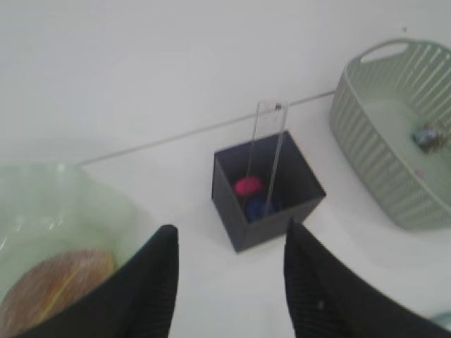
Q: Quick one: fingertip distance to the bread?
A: 217 millimetres.
